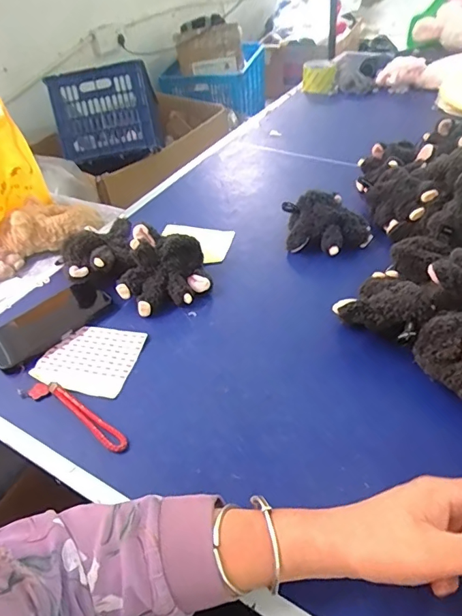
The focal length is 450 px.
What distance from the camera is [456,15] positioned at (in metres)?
1.225

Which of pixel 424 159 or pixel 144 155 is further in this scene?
pixel 144 155

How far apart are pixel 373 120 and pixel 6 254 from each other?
2.895ft

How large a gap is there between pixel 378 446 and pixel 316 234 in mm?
340

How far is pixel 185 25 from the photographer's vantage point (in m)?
2.215

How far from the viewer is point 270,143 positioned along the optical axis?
980 millimetres

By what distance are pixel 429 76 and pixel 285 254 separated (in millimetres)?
778

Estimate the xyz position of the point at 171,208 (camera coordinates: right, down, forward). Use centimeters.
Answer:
(-10.5, -17.6, 79.6)

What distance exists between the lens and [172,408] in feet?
1.635

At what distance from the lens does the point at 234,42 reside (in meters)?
2.054

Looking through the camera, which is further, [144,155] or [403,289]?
[144,155]

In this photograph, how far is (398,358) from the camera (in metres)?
0.521

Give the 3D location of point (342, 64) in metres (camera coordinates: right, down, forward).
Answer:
(0.294, -0.642, 1.188)

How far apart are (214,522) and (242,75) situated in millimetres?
2159

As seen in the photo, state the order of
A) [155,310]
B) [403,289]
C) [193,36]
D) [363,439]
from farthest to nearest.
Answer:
[193,36] > [155,310] > [403,289] > [363,439]

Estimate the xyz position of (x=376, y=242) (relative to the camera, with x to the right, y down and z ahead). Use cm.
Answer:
(22.4, -10.0, 69.4)

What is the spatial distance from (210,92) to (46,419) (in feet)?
6.303

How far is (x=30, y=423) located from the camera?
0.499 m

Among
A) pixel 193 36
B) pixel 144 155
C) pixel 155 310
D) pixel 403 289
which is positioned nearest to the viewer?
pixel 403 289

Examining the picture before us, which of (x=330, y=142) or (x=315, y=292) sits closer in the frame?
(x=315, y=292)

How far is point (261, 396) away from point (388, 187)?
0.418 meters

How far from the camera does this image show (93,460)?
1.523 ft

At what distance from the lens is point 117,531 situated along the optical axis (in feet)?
1.141
